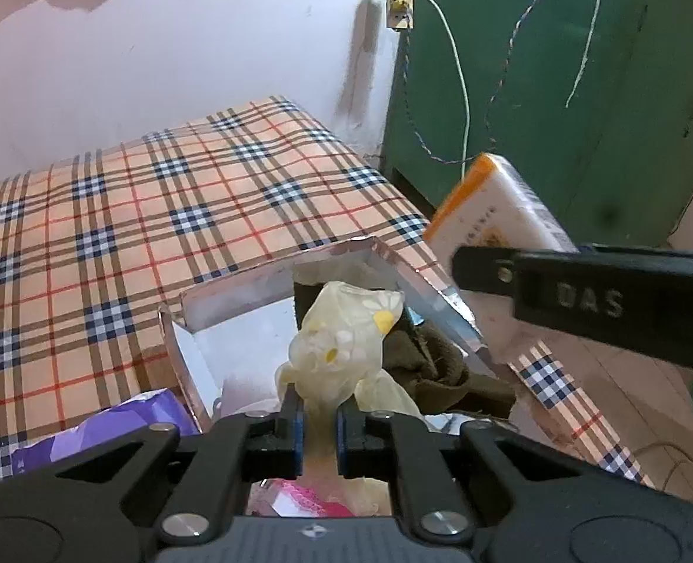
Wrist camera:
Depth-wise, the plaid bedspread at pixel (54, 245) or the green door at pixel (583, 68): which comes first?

The nearer one is the plaid bedspread.

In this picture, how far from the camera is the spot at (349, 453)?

Maybe 9.5 centimetres.

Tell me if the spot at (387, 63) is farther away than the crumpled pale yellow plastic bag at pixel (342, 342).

Yes

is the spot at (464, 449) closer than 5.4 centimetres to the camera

No

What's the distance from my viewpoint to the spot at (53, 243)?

34.8 centimetres from the camera.

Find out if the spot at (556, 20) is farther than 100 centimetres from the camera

No

